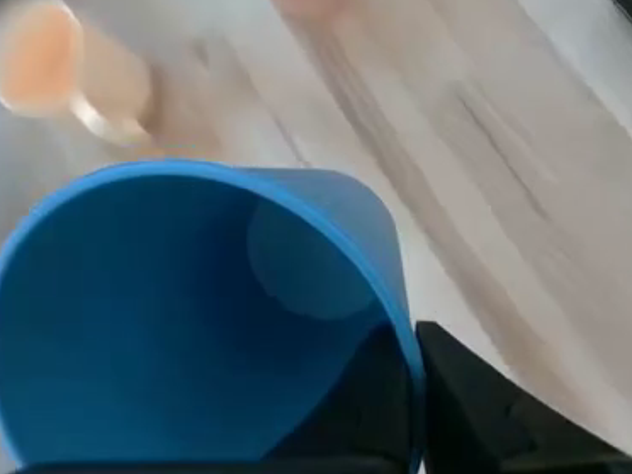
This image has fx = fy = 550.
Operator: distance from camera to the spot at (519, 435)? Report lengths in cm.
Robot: 6.1
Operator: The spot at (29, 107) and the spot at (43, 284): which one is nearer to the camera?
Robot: spot at (43, 284)
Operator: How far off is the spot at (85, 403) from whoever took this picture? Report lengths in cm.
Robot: 12.1
